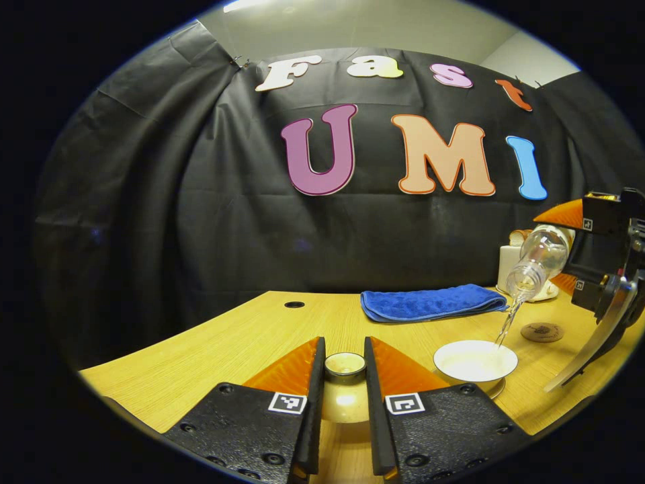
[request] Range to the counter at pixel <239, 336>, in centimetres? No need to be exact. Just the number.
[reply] 33
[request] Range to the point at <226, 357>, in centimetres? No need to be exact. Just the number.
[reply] 25
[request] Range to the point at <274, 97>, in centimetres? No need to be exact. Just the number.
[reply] 69
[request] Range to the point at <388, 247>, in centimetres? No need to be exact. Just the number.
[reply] 63
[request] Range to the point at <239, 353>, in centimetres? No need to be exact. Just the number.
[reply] 26
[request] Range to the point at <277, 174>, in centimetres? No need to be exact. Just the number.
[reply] 68
